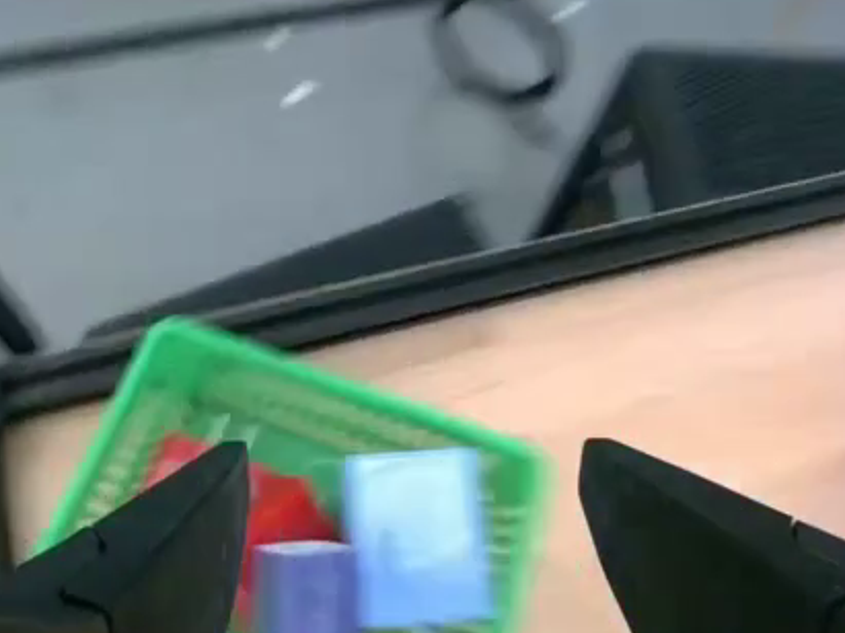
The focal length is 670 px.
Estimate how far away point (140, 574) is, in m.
0.065
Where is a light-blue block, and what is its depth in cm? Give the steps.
Position in the image: (412, 535)
Opposite edges: (407, 450), (422, 624)
Apparent span = sqrt((422 - 407)^2 + (624 - 450)^2) = 175 px
Physical span: about 5.4 cm
Distance = focal length * physical span / apparent span = 670 * 5.4 / 175 = 20.7 cm
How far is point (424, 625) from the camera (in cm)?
20.5
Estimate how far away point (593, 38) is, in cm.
145.3
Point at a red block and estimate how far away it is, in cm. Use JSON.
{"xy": [274, 514], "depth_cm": 22.5}
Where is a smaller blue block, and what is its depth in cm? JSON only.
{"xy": [301, 599], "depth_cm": 19.6}
